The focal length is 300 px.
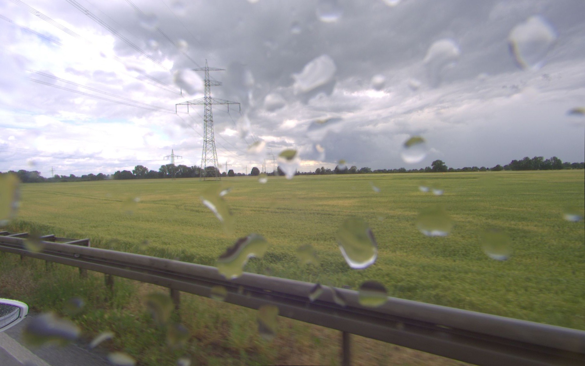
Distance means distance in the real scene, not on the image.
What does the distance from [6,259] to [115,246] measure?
4667 millimetres

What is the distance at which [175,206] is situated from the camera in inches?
1079

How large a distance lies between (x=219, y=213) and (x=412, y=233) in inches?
536

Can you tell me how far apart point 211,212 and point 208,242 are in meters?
11.6

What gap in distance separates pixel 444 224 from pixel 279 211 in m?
11.0

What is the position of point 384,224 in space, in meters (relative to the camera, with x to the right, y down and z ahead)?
(4.83, 1.79, 15.80)

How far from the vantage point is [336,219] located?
1757cm

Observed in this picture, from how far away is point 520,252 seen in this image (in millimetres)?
9707

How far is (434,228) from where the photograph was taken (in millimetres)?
14051

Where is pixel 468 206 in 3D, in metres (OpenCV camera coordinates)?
(13.69, 1.34, 23.37)

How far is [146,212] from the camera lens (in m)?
22.1

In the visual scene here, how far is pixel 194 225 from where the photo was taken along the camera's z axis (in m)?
16.1

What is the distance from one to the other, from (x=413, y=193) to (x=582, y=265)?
29451 millimetres

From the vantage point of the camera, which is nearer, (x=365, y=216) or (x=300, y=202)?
(x=365, y=216)

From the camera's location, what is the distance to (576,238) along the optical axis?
11740 mm

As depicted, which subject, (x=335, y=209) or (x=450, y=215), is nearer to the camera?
(x=450, y=215)

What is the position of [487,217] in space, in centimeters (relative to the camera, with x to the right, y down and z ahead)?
(1131, 161, 1738)

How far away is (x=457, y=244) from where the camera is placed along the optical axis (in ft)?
36.5

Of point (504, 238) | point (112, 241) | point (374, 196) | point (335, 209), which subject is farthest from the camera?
point (374, 196)

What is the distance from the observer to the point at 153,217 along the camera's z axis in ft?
61.9

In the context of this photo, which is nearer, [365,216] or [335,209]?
[365,216]

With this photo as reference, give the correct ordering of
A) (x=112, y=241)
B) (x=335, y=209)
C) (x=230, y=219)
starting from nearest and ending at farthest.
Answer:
(x=112, y=241) → (x=230, y=219) → (x=335, y=209)

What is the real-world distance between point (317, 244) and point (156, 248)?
559cm
